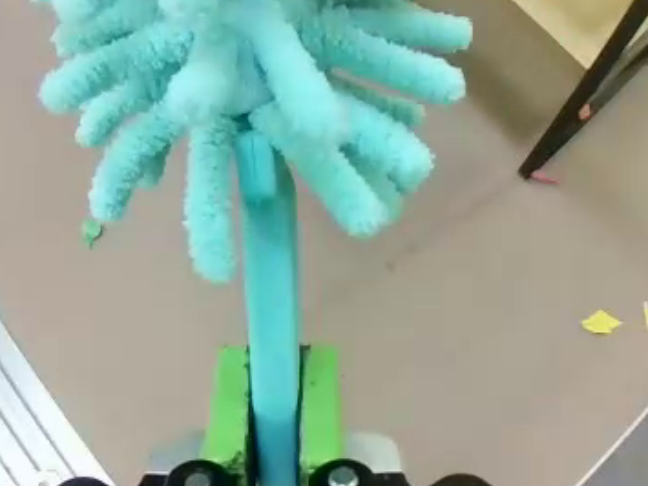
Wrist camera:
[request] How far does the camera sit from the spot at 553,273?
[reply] 49.7 cm.
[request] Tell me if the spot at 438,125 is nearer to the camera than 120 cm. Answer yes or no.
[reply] Yes.
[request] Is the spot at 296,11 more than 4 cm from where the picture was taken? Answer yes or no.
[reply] Yes.
